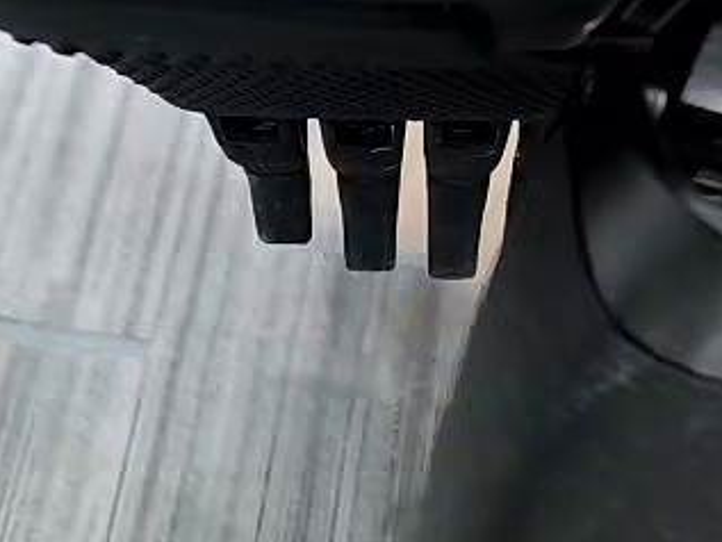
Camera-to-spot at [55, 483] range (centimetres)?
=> 53.9 cm.
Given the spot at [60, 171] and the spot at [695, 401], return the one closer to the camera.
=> The spot at [695, 401].
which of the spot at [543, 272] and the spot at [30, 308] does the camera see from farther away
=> The spot at [30, 308].
